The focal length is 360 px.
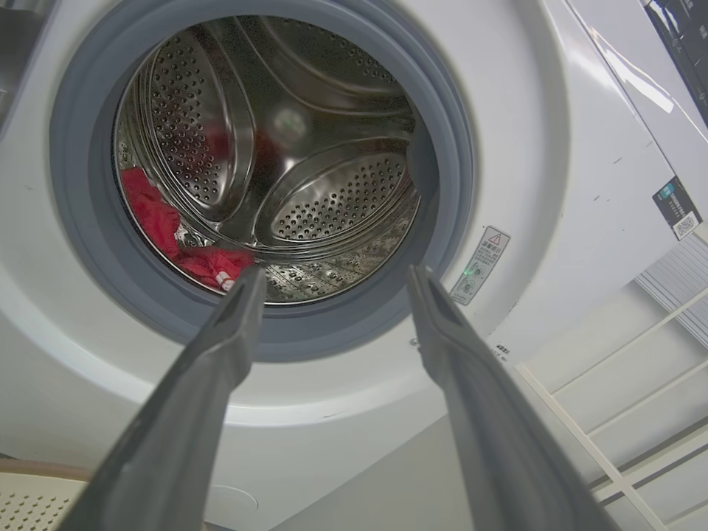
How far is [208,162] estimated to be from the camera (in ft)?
2.156

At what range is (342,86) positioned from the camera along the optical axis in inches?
23.57

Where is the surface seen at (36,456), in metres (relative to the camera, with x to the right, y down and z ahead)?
(-0.382, 0.230, 0.417)

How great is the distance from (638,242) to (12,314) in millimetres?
571

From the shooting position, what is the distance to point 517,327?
14.67 inches

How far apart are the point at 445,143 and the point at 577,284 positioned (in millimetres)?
193

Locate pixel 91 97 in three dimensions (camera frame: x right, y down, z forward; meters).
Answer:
(-0.188, -0.120, 0.247)

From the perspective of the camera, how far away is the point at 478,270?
35.6cm

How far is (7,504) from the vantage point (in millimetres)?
352

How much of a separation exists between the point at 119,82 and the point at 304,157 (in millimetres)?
424

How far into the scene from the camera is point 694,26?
0.251 m

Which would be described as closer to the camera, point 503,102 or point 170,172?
point 503,102

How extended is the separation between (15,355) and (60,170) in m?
0.201

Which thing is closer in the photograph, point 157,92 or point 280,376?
point 280,376

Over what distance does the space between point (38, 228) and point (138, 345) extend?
0.469 feet

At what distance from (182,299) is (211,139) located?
0.372 metres

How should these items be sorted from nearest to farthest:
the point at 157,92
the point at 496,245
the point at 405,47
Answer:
the point at 405,47 → the point at 496,245 → the point at 157,92

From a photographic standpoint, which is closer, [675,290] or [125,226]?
[125,226]

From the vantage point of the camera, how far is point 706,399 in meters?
1.951

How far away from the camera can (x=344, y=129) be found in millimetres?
643

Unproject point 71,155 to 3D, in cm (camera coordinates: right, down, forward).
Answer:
(-21.7, -8.4, 26.6)

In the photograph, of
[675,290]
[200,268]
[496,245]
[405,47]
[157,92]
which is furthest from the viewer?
[675,290]

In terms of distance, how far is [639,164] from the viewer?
294 millimetres
